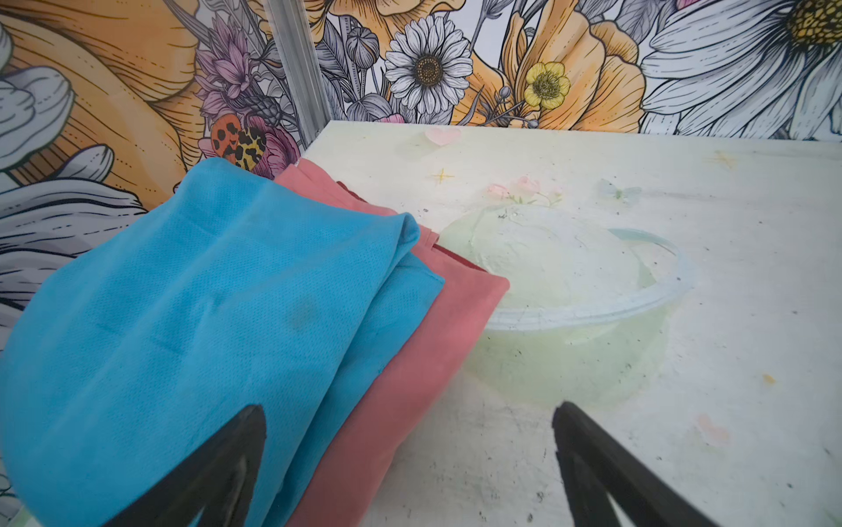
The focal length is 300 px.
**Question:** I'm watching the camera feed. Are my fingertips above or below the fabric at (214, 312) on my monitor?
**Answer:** The fingertips appear below the fabric at (214, 312) in the shot.

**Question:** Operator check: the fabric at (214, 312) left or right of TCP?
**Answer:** Should be left.

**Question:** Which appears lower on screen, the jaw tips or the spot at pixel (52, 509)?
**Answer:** The spot at pixel (52, 509) is lower in the picture.

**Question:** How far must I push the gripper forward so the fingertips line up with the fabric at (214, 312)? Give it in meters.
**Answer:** About 0.065 m.

